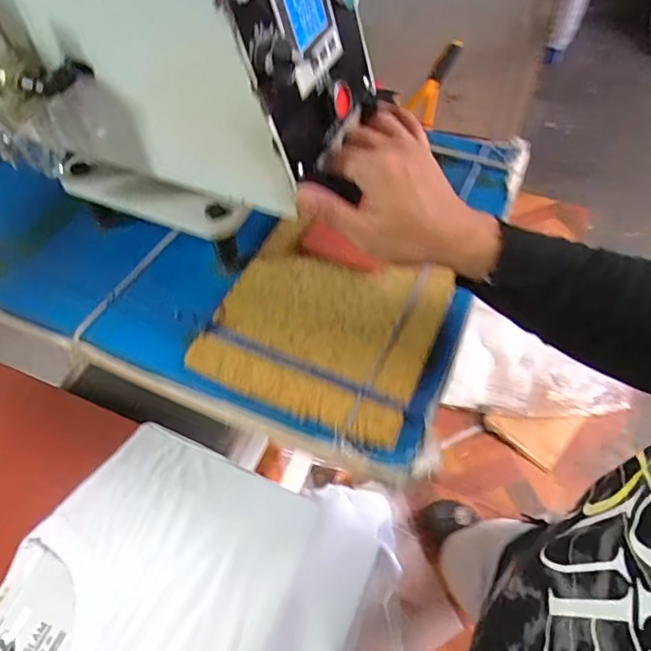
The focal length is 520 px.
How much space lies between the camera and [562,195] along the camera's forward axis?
7.453 feet

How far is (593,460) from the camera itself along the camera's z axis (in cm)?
142.9

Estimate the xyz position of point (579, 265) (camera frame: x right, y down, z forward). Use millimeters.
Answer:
(176, -42, 359)

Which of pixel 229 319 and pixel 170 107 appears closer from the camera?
pixel 170 107

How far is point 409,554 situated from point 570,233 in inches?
55.08

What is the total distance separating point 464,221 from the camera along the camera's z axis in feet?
1.202

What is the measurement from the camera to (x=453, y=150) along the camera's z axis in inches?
23.04

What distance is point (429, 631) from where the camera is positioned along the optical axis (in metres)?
1.195

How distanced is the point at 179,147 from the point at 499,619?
43.3cm

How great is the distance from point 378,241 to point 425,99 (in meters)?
0.899

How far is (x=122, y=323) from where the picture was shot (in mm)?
465

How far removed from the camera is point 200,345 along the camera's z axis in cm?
43.5

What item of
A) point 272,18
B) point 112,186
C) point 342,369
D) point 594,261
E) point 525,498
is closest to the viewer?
point 272,18

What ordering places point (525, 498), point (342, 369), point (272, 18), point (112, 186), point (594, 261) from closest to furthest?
point (272, 18) < point (594, 261) < point (342, 369) < point (112, 186) < point (525, 498)

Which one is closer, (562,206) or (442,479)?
(442,479)

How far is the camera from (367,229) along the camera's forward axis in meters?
0.365

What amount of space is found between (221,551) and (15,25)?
17.44 inches

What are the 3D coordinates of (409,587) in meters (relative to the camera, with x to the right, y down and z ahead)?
(0.200, 0.622, 1.225)

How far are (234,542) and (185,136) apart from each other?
1.132 ft

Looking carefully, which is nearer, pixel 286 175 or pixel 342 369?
pixel 286 175

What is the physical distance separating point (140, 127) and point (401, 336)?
0.869ft

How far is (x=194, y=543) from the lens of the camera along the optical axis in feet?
1.505

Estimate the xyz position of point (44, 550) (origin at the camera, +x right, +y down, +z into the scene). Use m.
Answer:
(-0.252, 0.202, 0.463)
